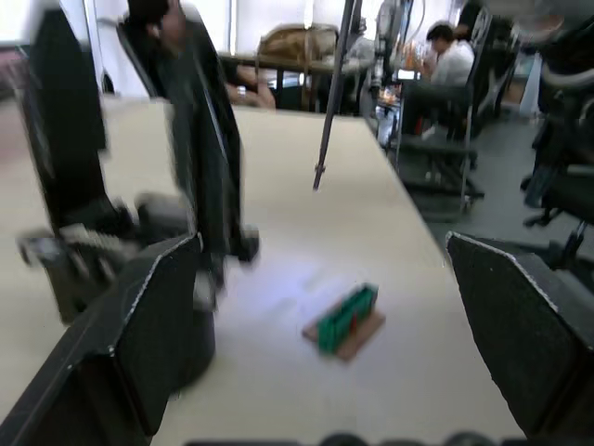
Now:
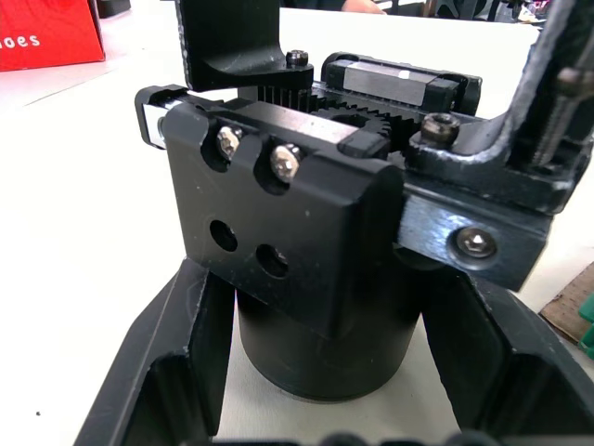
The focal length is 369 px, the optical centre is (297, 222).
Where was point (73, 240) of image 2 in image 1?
out of view
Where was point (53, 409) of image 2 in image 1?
out of view
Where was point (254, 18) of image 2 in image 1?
[82, 186]
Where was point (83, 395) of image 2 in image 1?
out of view
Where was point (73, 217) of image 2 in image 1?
out of view
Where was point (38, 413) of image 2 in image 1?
out of view
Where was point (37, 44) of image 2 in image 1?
out of view
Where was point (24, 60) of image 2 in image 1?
out of view
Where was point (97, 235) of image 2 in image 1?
out of view
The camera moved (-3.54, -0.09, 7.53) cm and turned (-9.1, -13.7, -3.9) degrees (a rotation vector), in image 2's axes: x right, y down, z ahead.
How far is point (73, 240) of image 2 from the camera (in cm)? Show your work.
In image 1: out of view, so can't triangulate
Depth ≈ 13.2 cm
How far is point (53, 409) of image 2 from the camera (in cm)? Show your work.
In image 1: out of view, so can't triangulate
Depth ≈ 8.5 cm
